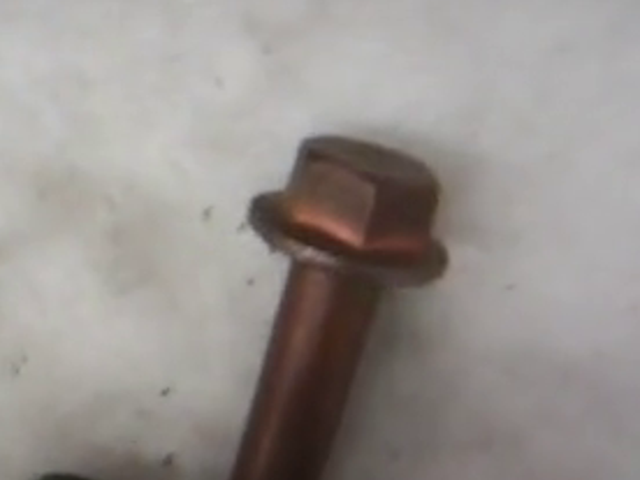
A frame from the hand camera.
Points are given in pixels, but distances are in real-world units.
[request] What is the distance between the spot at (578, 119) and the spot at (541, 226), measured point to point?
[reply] 12 millimetres.
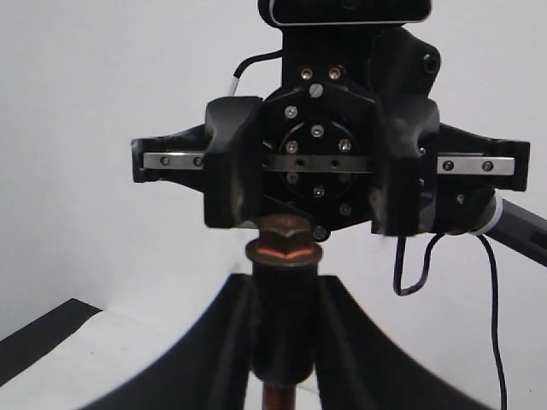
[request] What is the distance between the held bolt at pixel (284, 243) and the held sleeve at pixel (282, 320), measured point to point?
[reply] 19 millimetres.
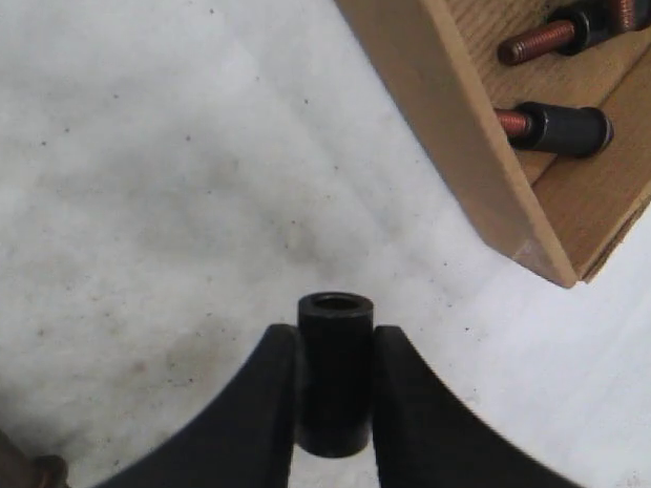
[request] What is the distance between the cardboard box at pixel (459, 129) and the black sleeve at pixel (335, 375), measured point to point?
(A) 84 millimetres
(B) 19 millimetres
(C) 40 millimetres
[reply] A
